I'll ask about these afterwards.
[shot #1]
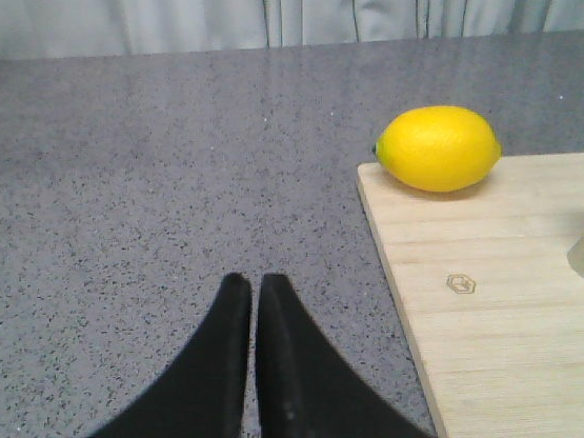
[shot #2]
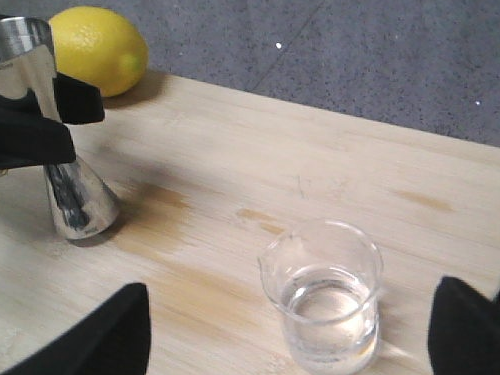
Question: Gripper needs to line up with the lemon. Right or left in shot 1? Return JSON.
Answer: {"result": "right"}

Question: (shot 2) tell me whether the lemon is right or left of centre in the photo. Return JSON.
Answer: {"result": "left"}

